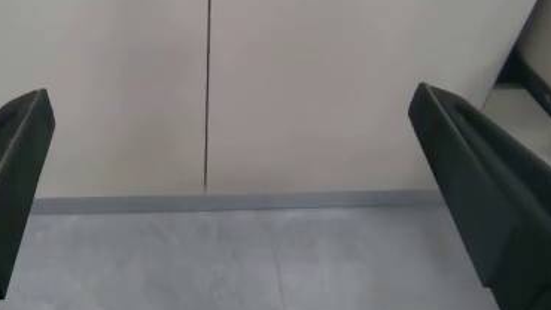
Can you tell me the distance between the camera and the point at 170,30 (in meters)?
0.583

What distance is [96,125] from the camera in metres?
0.673

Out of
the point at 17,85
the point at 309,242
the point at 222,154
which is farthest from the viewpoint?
the point at 309,242

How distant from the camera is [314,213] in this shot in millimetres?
986

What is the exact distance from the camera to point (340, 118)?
75.6 cm

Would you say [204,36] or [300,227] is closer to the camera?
[204,36]

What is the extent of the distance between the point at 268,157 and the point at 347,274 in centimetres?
28.0

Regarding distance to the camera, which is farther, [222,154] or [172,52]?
[222,154]

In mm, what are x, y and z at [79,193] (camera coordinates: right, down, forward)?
(-327, 64, 776)

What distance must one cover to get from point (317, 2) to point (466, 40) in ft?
0.728

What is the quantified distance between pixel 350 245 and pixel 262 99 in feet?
1.283

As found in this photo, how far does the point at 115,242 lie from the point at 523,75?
713mm

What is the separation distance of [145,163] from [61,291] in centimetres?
28.3

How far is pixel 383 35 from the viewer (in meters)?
0.650

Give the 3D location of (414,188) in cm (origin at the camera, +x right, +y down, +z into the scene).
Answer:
(24.8, 5.9, 93.1)

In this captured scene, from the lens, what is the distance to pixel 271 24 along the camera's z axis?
60.6 cm

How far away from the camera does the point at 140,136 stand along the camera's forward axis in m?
0.707

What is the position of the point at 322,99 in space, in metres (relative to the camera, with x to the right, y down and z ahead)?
(0.066, -0.083, 0.720)

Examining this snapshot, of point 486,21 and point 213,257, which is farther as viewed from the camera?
point 213,257

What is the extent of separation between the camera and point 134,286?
0.836 m

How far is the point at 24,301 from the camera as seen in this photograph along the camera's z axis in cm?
78.4

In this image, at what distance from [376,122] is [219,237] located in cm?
36.1

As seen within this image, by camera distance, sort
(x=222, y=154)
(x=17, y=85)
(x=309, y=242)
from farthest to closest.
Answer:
(x=309, y=242)
(x=222, y=154)
(x=17, y=85)
